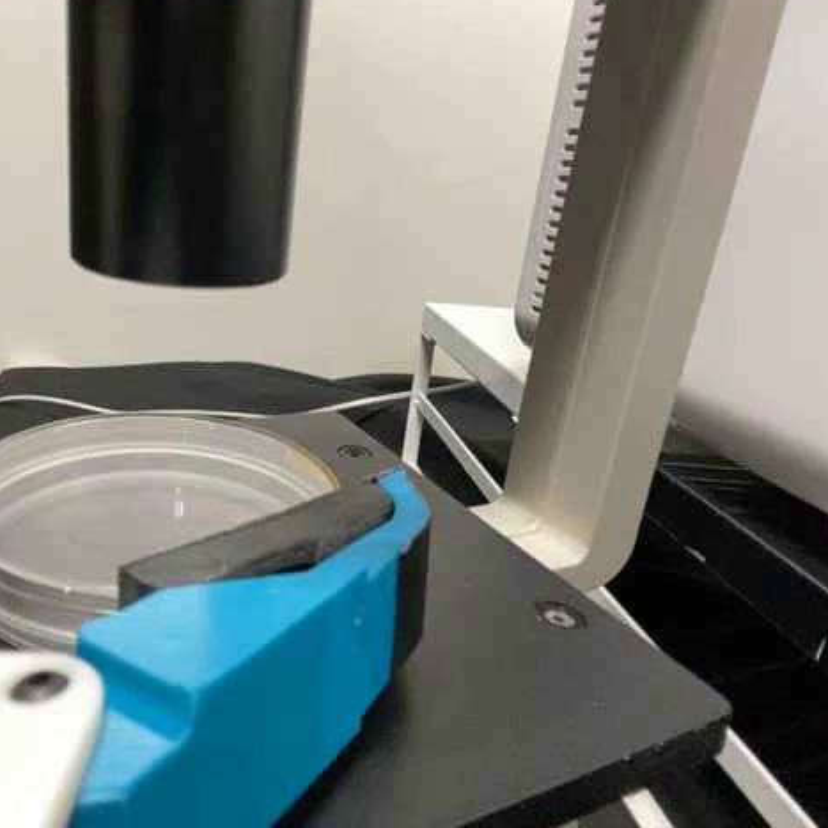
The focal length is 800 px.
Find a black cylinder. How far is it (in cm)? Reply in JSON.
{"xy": [185, 64], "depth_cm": 12.8}
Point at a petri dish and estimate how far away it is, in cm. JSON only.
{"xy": [66, 500], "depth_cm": 19.2}
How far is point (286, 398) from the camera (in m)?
0.829
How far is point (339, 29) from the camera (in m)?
0.795
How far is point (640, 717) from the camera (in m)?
0.156
